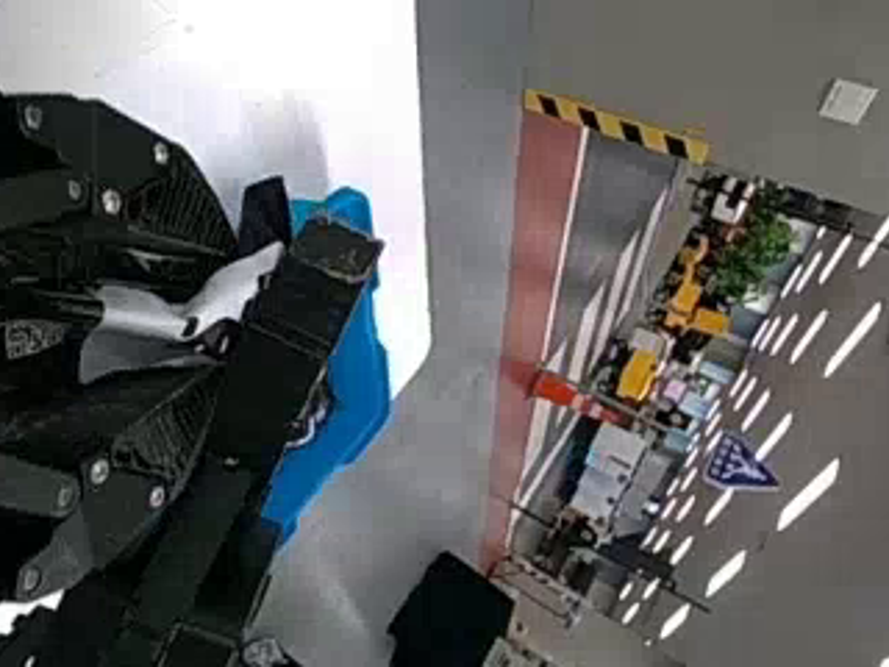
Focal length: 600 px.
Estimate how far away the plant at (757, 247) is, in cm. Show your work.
Real span ≈ 69.6 cm
Endpoints: (740, 237), (778, 260)
Span in the image = √((778 − 740)² + (260 − 237)²) = 44 px
Depth = focal length × real span ÷ span in the image = 600 × 69.6 ÷ 44 = 949.1 cm
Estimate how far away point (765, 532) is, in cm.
617.5
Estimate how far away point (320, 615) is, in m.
3.29
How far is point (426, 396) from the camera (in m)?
3.25
